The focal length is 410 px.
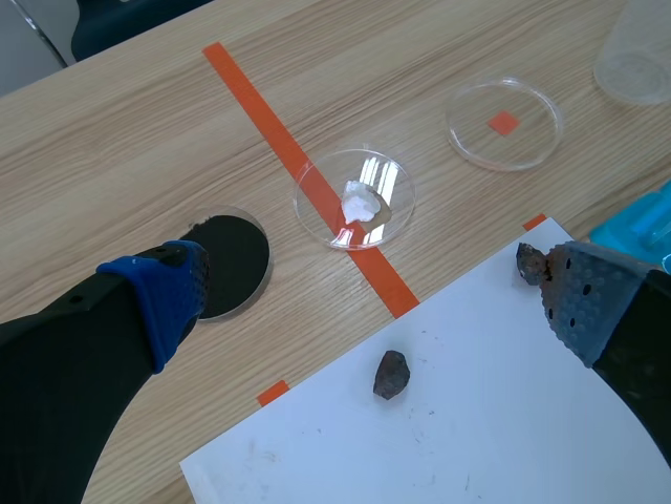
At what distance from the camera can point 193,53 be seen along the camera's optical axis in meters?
0.40

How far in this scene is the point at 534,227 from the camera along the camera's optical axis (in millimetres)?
293

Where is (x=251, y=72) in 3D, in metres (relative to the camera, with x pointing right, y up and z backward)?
(-0.081, 0.172, -0.378)

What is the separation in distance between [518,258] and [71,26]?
3.402 feet

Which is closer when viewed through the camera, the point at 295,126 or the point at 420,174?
the point at 420,174

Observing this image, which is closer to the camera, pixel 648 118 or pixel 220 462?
pixel 220 462

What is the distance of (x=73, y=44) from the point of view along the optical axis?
84.3 centimetres

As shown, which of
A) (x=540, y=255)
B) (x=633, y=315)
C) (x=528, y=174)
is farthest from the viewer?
(x=528, y=174)

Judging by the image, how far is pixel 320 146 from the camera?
336mm

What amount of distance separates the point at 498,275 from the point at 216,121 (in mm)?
262

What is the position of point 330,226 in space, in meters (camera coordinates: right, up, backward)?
(-0.006, 0.024, -0.302)

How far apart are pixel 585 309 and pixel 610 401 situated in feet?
0.64

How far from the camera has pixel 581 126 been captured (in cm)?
32.8

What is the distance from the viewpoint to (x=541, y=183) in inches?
12.12

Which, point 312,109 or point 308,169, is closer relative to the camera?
point 308,169

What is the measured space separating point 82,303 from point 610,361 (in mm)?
106

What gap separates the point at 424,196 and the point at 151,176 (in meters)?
0.22

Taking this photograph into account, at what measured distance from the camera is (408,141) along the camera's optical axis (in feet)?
1.09

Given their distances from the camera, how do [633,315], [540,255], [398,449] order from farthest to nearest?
[540,255]
[398,449]
[633,315]

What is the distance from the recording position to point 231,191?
1.058 ft

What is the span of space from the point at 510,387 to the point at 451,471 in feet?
0.20

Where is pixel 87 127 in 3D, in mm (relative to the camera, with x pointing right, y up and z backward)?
(-223, 117, -361)

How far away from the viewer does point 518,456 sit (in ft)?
0.76
